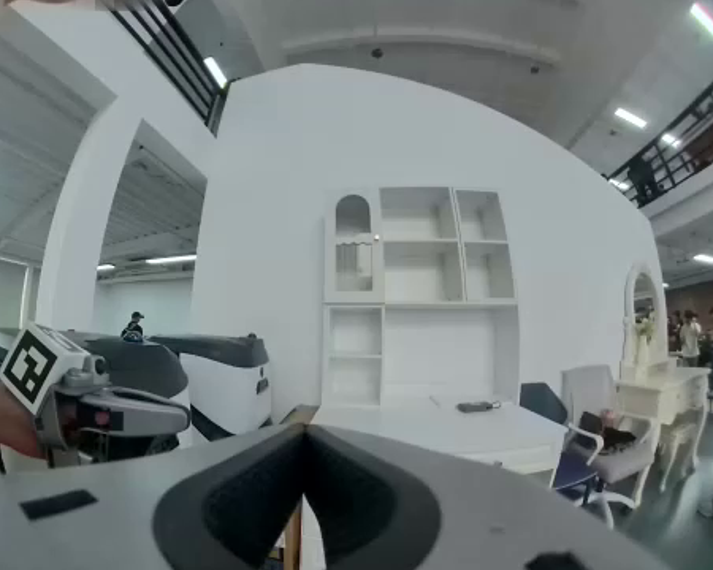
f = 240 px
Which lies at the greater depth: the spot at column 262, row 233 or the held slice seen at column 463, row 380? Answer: no held slice visible
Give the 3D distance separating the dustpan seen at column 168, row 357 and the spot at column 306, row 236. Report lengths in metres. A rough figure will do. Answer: dustpan not visible
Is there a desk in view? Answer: yes
